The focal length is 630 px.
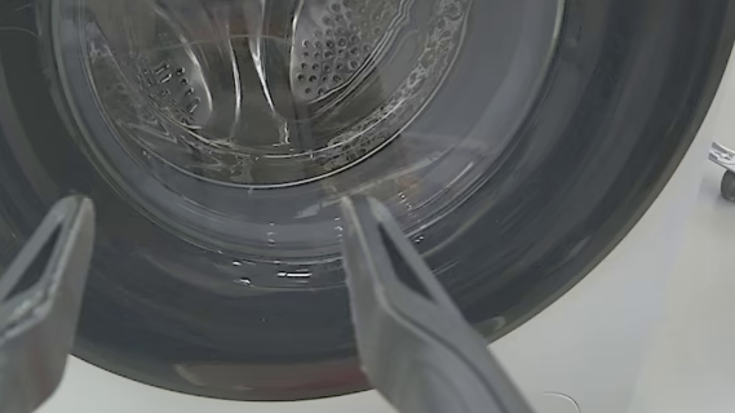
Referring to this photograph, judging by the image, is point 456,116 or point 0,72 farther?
point 456,116

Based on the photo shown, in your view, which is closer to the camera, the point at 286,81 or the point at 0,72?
the point at 0,72

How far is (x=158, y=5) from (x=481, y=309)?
11.52 inches

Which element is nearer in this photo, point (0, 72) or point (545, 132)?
point (0, 72)

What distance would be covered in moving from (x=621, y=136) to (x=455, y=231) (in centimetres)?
12.0

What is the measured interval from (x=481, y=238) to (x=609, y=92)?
12.1cm

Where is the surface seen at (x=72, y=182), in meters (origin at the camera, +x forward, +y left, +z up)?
(0.350, 0.173, 0.014)

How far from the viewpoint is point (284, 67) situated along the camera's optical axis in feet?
1.356

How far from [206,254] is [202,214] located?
2.7 centimetres

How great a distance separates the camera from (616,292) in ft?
1.845

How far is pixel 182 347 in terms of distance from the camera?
1.326 ft

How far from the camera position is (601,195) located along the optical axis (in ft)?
1.533

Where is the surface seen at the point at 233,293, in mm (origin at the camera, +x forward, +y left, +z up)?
(414, 88, -58)

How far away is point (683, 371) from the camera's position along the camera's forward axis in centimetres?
86.0

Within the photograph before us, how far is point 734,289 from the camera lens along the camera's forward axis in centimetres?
101.5

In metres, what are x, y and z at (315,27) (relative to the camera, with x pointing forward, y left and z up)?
(0.406, 0.032, 0.114)

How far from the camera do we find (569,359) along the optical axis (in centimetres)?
59.2

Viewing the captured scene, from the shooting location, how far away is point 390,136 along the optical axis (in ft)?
1.515

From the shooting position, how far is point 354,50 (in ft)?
1.395

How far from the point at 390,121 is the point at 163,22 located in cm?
17.4

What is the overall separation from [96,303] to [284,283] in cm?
12.5
